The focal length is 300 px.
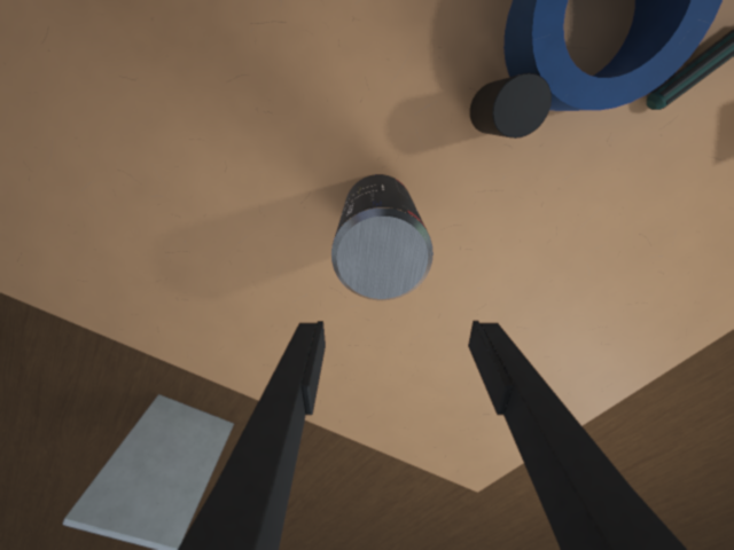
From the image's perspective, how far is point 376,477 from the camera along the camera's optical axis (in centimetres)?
184.0

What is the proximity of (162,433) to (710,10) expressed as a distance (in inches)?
75.01

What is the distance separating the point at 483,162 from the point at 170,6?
0.280 m

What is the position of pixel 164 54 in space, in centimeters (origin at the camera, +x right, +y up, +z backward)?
(-16.3, 17.8, -24.3)

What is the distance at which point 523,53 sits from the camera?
0.697 feet

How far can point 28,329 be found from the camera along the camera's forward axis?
1334 millimetres

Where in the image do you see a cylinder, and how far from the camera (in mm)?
(512, 105), 207 mm

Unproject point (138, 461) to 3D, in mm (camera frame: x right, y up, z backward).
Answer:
(-968, -788, -1277)

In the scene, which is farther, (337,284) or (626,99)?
(337,284)

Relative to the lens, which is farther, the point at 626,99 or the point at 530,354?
the point at 530,354

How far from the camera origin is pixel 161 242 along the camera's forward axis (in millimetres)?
320

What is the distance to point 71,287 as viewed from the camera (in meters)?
0.348

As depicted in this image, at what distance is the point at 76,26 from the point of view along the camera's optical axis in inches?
9.27

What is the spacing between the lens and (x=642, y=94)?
0.691ft

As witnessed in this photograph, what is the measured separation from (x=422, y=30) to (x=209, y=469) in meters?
1.772

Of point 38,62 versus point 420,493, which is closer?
point 38,62

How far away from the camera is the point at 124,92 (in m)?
0.256

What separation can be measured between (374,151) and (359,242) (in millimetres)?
129

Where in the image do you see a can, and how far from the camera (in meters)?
[381,241], 0.186 meters
